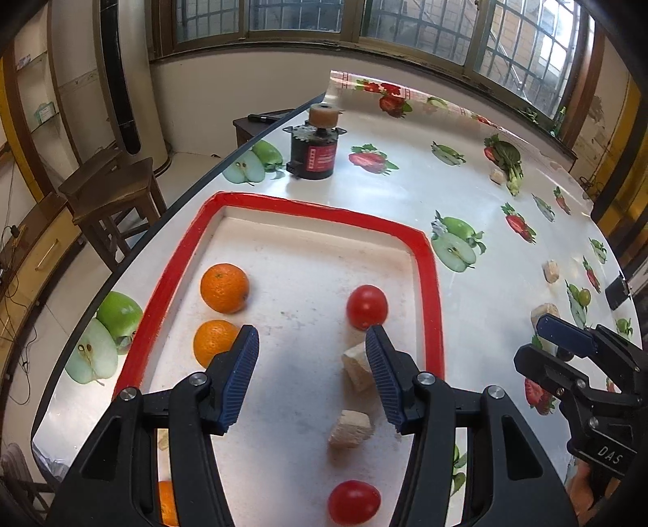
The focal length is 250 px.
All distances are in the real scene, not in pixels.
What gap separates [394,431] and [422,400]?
10.1 cm

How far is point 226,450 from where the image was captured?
12.1cm

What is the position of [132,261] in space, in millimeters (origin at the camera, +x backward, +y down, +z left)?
(-184, -4, 162)

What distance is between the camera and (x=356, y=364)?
14.3cm

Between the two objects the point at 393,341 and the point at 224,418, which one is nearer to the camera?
the point at 224,418

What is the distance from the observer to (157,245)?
19.1cm

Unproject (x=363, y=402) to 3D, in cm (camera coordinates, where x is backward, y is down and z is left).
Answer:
(-15.1, 9.4, -3.6)

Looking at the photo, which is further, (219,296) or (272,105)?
(272,105)

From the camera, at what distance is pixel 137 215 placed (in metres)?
1.244

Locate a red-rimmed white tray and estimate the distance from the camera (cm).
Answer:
[430, 279], 19.2 cm

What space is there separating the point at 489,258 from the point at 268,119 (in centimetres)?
110.1

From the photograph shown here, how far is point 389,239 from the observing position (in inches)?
8.96

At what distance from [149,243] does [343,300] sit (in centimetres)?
17.6

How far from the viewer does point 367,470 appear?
12.2 cm

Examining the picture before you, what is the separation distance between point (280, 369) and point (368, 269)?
0.114 m

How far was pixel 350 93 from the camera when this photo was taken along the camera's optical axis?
448 millimetres

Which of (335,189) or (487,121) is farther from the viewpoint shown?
(487,121)

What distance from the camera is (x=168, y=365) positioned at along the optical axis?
15.0 cm
